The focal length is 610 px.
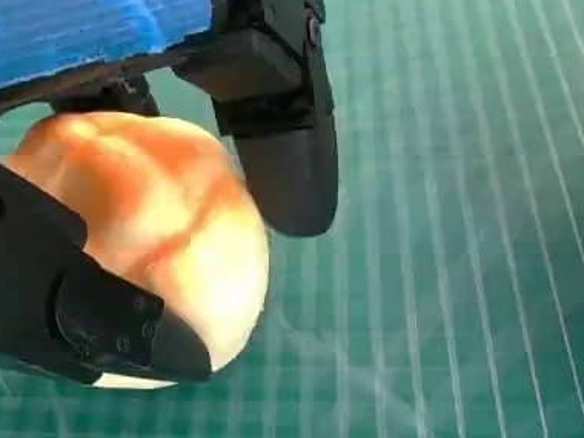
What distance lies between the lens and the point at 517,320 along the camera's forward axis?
0.177m

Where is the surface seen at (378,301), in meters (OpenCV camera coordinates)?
(0.025, 0.025, 0.184)

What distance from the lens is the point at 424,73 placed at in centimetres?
24.1

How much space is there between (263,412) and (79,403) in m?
0.054

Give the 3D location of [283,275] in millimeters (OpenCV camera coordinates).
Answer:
(-3, 18, 192)

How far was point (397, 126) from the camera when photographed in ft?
0.739

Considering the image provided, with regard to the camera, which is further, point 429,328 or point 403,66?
point 403,66

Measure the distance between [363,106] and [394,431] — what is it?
12.1 centimetres

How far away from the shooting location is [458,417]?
16.2cm

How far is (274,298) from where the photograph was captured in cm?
18.7

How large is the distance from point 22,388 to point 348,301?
102 millimetres

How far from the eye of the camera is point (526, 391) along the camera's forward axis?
16.5 centimetres

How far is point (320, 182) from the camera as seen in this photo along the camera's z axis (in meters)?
0.148

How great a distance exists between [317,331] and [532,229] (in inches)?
2.93

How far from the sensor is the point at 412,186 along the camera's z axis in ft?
0.684

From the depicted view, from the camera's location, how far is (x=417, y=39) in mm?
253

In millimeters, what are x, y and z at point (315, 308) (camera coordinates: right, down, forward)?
(7, 27, 184)

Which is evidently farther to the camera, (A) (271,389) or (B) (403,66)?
(B) (403,66)

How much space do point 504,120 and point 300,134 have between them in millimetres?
109

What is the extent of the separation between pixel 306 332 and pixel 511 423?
0.190 ft
